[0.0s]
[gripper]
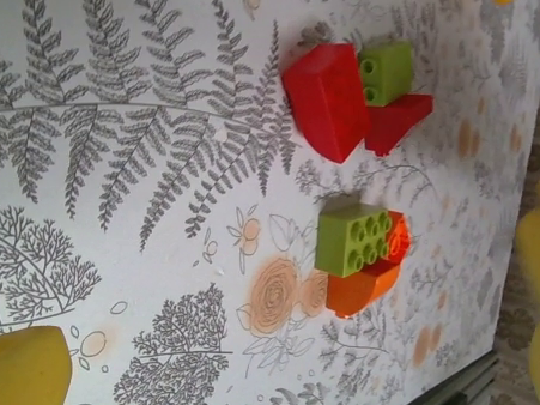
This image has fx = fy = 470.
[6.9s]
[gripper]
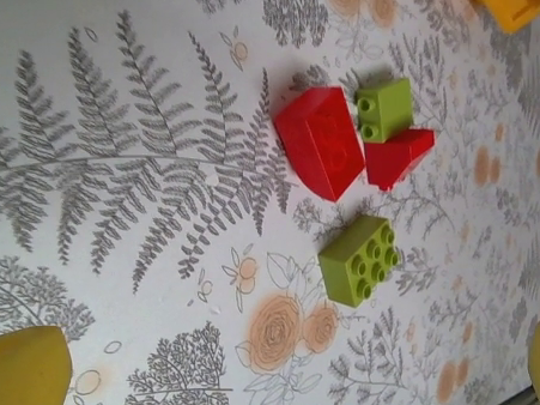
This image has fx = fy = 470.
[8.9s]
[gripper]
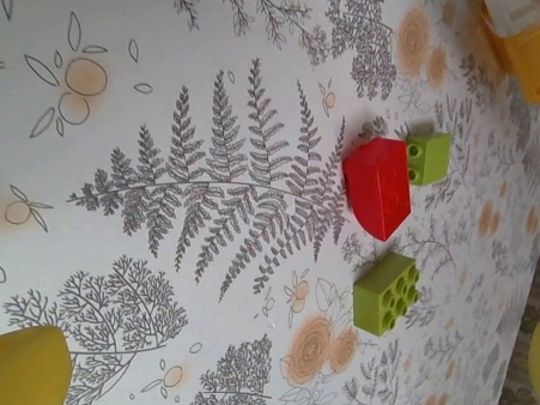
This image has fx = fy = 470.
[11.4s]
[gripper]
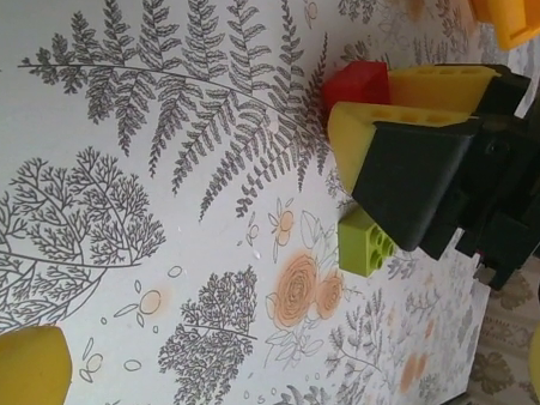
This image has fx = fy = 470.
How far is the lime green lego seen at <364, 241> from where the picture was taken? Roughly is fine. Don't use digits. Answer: Ten inches.
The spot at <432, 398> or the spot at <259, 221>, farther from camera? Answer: The spot at <432, 398>.
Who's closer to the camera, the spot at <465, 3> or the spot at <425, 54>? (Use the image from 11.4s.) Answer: The spot at <425, 54>.
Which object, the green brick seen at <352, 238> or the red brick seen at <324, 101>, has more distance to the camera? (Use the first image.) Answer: The green brick.
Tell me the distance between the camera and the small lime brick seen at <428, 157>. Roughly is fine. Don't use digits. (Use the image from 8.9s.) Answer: Twelve inches.
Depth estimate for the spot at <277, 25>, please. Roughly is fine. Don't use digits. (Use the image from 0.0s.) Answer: Eight inches.
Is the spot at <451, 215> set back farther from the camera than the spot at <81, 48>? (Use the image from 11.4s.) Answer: Yep.
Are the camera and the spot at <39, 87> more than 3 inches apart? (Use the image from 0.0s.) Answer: Yep.
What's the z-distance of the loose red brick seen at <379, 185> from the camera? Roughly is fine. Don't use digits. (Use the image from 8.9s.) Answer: Nine inches.
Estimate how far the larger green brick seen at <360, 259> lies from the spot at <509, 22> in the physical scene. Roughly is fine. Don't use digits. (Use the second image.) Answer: Ten inches.
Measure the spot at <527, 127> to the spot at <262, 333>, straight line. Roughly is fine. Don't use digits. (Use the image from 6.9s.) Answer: Eighteen inches.
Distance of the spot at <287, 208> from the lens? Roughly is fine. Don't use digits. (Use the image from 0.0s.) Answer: Nine inches.
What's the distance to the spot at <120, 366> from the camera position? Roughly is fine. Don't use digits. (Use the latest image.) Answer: Six inches.
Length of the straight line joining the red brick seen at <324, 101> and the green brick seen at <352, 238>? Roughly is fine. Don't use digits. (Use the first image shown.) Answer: Three inches.
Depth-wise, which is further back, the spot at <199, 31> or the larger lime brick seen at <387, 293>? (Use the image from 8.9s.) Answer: The larger lime brick seen at <387, 293>.
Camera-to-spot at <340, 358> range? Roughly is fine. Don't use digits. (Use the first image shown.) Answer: Twelve inches.
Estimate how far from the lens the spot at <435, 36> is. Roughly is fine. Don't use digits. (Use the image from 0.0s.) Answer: Fourteen inches.
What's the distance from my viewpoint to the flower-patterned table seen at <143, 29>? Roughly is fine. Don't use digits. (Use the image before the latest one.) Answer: Six inches.
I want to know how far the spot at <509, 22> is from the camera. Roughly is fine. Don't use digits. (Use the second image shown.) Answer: Fourteen inches.
